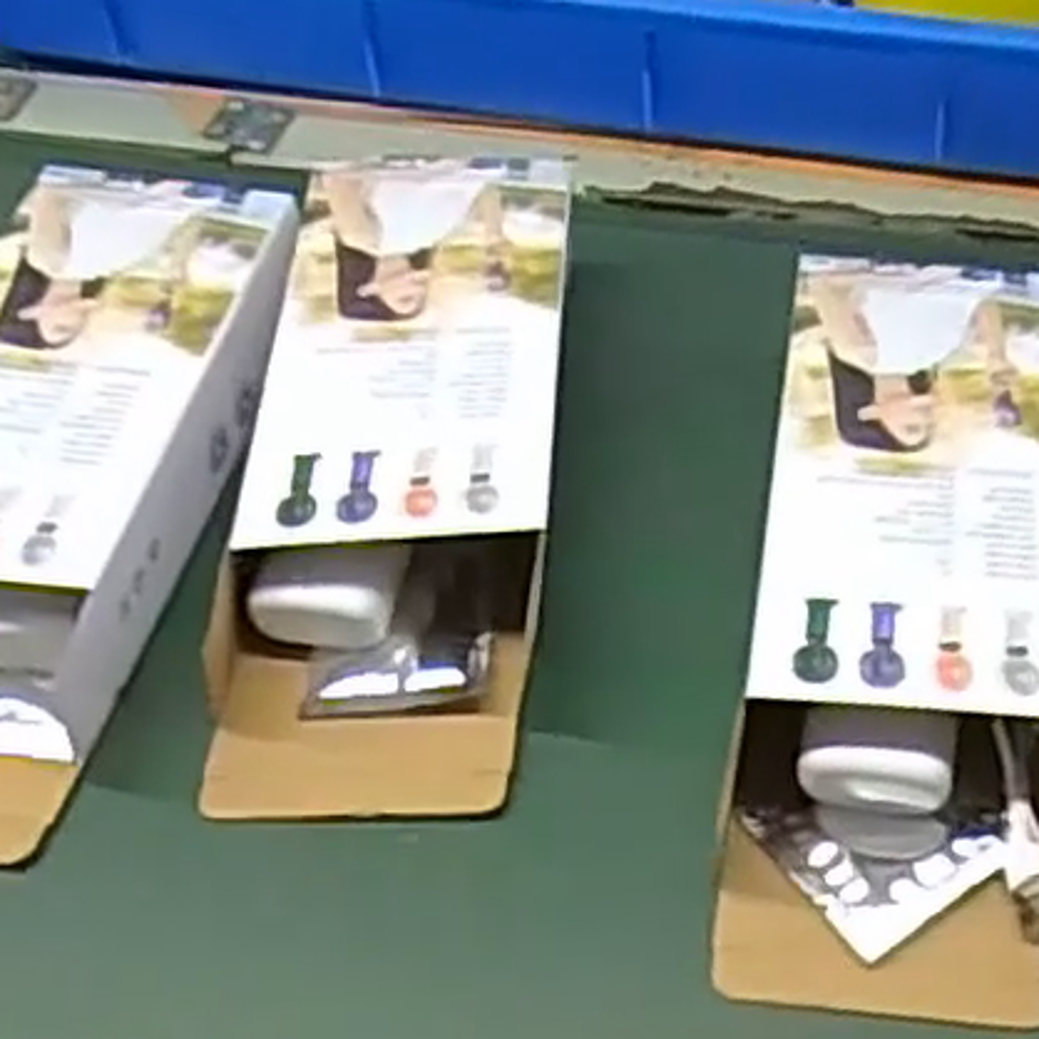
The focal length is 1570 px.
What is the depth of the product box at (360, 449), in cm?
53.6
